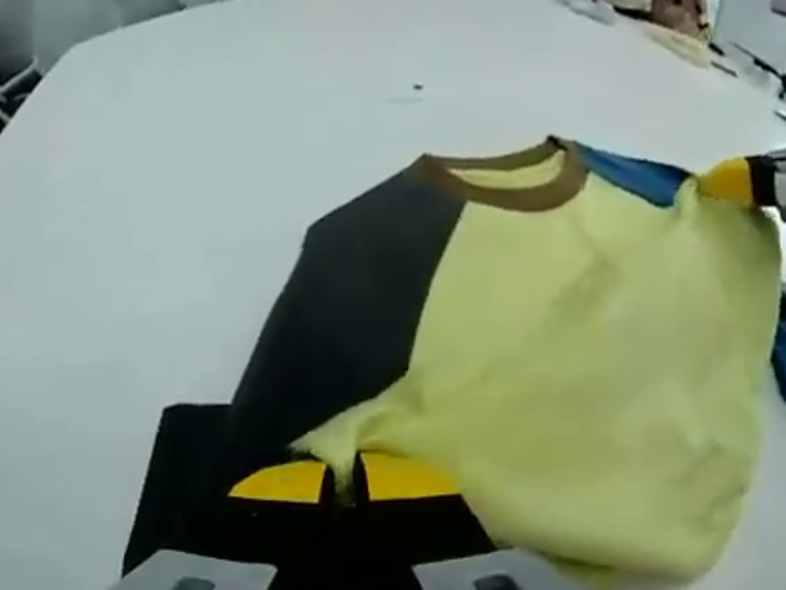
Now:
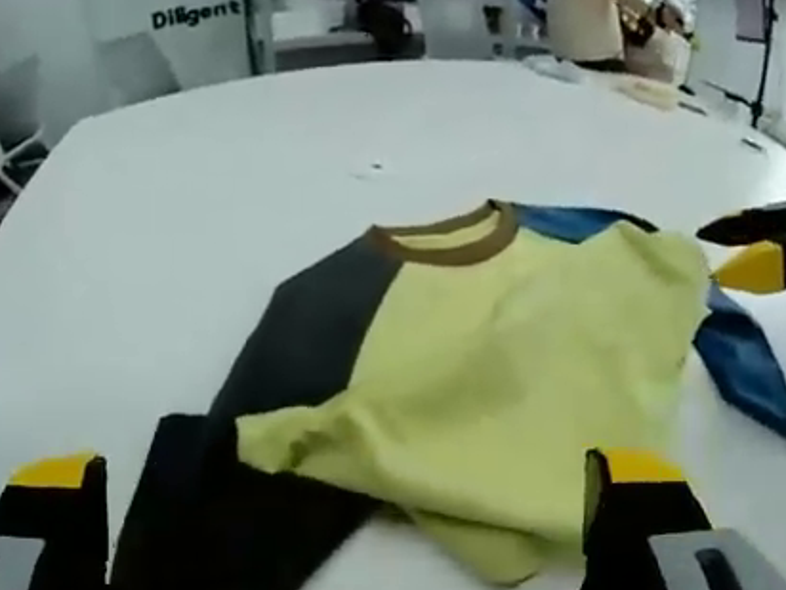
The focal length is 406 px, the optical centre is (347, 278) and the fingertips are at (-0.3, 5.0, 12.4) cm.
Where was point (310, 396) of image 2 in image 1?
[364, 381]
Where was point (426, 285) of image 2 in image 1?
[493, 233]
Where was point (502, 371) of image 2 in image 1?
[586, 356]
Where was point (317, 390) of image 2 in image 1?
[373, 372]
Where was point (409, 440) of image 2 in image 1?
[488, 442]
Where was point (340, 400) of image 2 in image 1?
[404, 388]
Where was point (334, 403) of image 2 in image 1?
[398, 394]
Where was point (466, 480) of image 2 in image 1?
[560, 501]
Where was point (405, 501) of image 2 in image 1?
[490, 526]
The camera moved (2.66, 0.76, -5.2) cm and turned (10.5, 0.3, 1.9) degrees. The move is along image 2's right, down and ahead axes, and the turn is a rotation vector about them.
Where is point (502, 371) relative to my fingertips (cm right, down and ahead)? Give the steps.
Same point in image 1: (586, 356)
Lens distortion: too large to triangulate
Depth: about 18.1 cm
Right of the camera: about 7.5 cm
Down from the camera: about 4.5 cm
From the fingertips = (right, down, depth) - fingertips = (7.5, 4.5, 18.1) - (-0.3, 5.0, 12.4) = (7.8, -0.5, 5.7) cm
If I closed now, would that point be between the fingertips? no
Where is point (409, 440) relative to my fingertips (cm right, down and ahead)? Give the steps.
Same point in image 1: (488, 442)
Lens distortion: too large to triangulate
Depth: about 15.6 cm
Right of the camera: about 2.6 cm
Down from the camera: about 6.6 cm
From the fingertips = (right, down, depth) - fingertips = (2.6, 6.6, 15.6) - (-0.3, 5.0, 12.4) = (2.9, 1.6, 3.2) cm
If I closed now, would that point be between the fingertips? no
